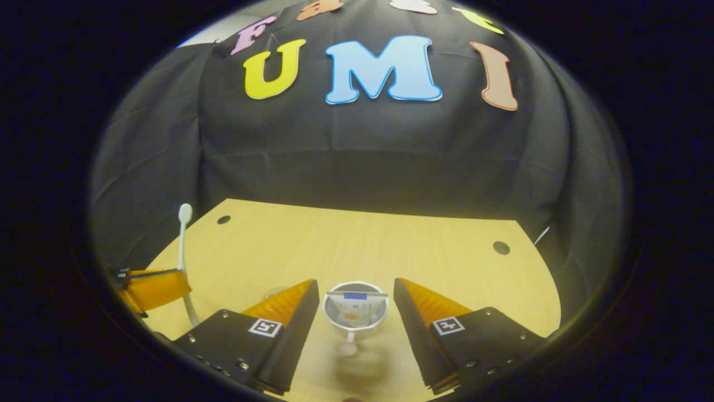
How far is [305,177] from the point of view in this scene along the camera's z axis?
64.1cm

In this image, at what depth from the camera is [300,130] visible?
56.6cm

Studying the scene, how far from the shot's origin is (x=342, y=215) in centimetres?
52.7

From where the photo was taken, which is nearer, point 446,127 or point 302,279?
point 302,279

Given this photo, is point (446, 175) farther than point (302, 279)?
Yes

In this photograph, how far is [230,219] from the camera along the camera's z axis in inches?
19.46

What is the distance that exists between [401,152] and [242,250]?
55.1cm

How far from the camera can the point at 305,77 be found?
0.466m

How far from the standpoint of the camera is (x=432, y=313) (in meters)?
0.084

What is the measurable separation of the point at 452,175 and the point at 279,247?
0.550 metres

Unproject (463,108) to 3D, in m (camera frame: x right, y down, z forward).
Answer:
(0.317, -0.330, 0.391)

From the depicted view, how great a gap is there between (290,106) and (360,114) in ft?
0.893

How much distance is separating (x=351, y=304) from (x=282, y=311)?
133 millimetres

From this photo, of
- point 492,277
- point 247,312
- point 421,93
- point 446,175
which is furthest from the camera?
point 446,175

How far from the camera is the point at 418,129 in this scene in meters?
0.471

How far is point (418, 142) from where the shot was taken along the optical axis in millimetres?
490

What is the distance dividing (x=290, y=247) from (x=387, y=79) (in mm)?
615

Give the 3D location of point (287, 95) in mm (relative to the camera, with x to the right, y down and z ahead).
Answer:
(-263, -465, 510)

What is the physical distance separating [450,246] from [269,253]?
44.3 centimetres

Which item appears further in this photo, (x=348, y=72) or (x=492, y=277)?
(x=348, y=72)

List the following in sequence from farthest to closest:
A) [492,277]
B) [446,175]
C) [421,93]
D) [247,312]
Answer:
[446,175] → [421,93] → [492,277] → [247,312]

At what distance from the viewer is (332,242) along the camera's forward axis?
1.387 ft

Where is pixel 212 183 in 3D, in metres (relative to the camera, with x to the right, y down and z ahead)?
(-0.847, -0.144, 0.777)
